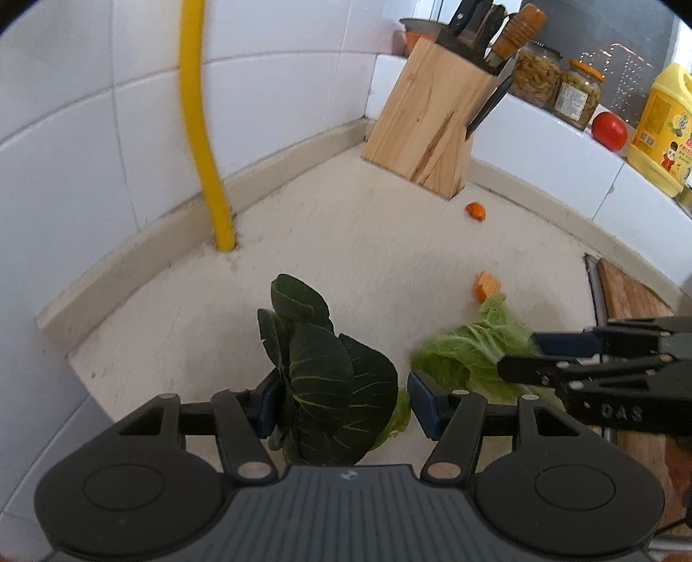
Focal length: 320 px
Checking: how far is the yellow pipe from my camera right now? Tell me briefly. Answer "n/a" if you can't see it.
Answer:
The yellow pipe lies at roughly 21.4cm from the camera.
The spot at x=211, y=96 — depth? Answer in a sentence.
Answer:
Judging by eye, the spot at x=211, y=96 is 22.7cm from the camera.
Give me the depth of the light wooden knife block. Answer in a sentence. Answer "n/a" if you can't see it.
Answer:
The picture puts the light wooden knife block at a depth of 38.1cm.
Locate a dark green leaf and estimate the distance from the camera (cm). Answer "n/a" if you can't see it.
Answer:
x=329, y=372, 11.7cm
